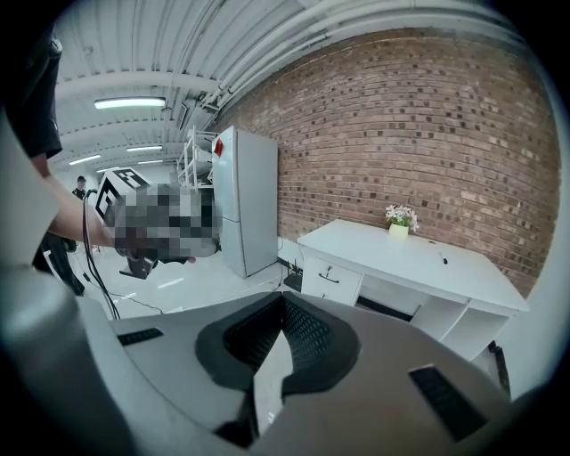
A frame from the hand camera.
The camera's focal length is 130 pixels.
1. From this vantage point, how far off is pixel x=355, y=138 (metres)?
The camera is separated from pixel x=355, y=138 by 0.894 m.
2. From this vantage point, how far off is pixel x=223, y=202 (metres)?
The camera is separated from pixel x=223, y=202 by 1.327 m.
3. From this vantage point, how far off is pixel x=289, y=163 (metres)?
The camera is separated from pixel x=289, y=163 by 1.413 m.
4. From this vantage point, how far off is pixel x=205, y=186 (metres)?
The camera is separated from pixel x=205, y=186 by 2.038 m.
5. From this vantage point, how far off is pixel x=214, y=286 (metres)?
The camera is separated from pixel x=214, y=286 by 1.324 m.
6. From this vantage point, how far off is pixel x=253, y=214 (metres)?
The camera is separated from pixel x=253, y=214 by 1.365 m.
